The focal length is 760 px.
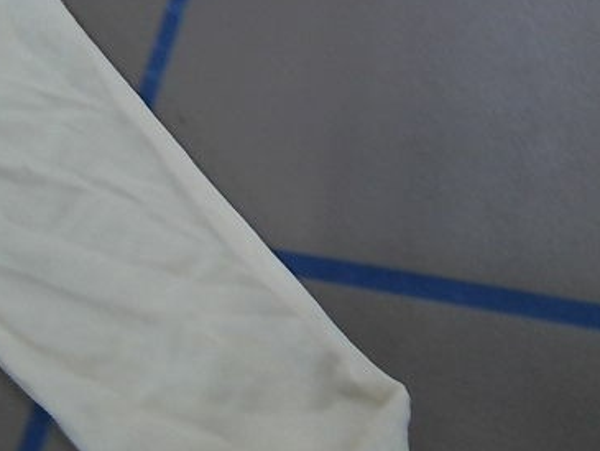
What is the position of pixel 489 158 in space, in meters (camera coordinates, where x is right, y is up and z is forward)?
(0.078, 0.028, 0.314)

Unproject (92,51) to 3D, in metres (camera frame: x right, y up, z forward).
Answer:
(-0.100, 0.084, 0.362)

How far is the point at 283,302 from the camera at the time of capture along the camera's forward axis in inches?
11.79

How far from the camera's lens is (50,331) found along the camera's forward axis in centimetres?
31.5

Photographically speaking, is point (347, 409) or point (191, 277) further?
point (191, 277)

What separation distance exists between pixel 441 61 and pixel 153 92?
132mm

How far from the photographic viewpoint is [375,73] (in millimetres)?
337

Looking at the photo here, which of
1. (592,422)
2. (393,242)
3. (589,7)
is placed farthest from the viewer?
(589,7)

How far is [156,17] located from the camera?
0.365 metres

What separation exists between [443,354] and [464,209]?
5.9 cm

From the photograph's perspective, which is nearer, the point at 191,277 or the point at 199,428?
the point at 199,428

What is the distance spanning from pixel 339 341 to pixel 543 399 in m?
0.076

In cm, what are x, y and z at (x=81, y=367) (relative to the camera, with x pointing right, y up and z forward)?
(-8.7, -5.7, 30.7)

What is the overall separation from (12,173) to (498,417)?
0.232 metres

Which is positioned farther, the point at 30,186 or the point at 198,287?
the point at 30,186

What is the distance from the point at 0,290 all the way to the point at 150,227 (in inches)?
2.70

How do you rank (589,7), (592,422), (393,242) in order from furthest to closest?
(589,7)
(393,242)
(592,422)

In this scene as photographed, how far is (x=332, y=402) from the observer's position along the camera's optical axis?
28.5 cm

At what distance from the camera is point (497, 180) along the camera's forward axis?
0.311 meters

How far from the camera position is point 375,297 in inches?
11.84

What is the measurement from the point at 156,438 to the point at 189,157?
0.119 metres

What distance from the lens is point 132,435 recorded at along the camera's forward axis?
291 millimetres

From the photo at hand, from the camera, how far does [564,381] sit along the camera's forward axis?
28.0cm
